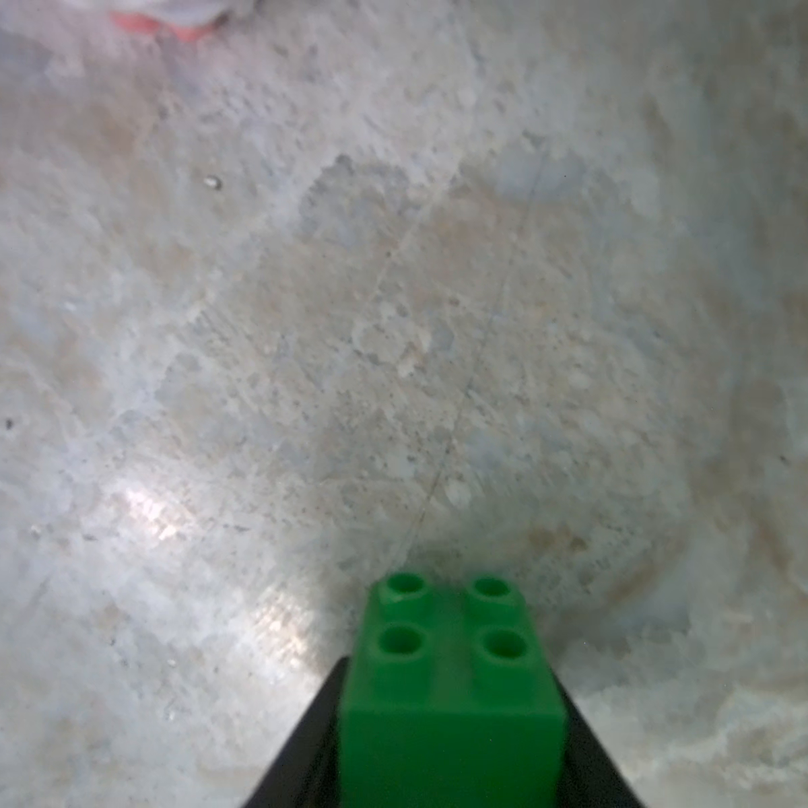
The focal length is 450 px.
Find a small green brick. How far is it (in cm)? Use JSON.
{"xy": [451, 716], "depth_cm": 6.1}
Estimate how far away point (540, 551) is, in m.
0.093
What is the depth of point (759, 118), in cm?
8.1
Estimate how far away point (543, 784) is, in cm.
6.3
